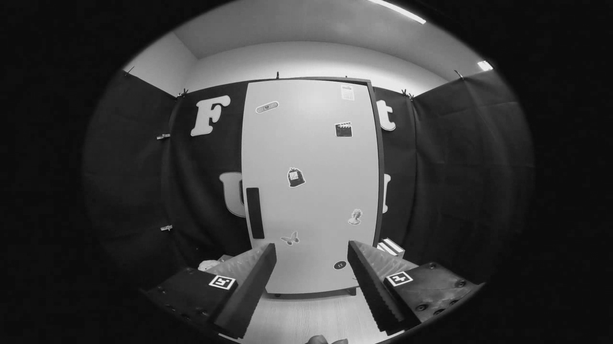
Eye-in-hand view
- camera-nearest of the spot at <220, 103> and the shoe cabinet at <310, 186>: shoe cabinet at <310, 186>
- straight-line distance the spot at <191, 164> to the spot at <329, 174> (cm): 85.5
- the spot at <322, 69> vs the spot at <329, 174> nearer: spot at <329, 174>
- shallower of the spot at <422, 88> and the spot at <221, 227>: spot at <221, 227>
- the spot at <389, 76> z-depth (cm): 96.0
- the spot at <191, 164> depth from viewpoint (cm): 73.9
